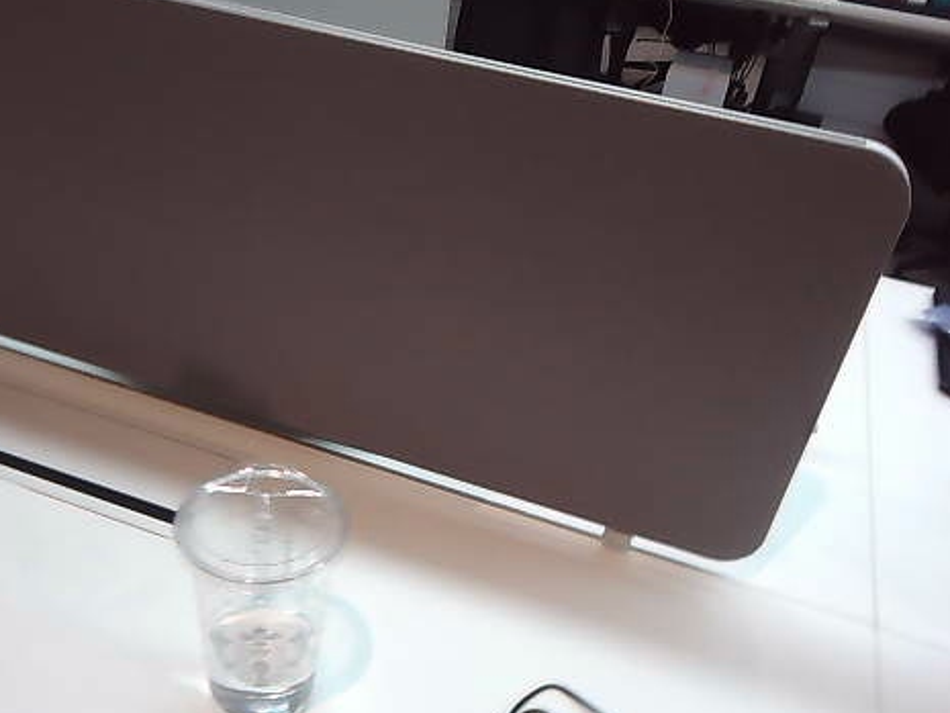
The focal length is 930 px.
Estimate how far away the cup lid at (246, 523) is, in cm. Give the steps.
Actual size ≈ 9.2 cm
Edges: (176, 523), (346, 523)
Size in pixels = 346 - 176 = 170 px
Distance = focal length × actual size / size in pixels = 930 × 9.2 / 170 = 50.3 cm
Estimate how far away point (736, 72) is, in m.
3.490
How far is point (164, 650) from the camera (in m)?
0.618
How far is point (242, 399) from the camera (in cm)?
80.1
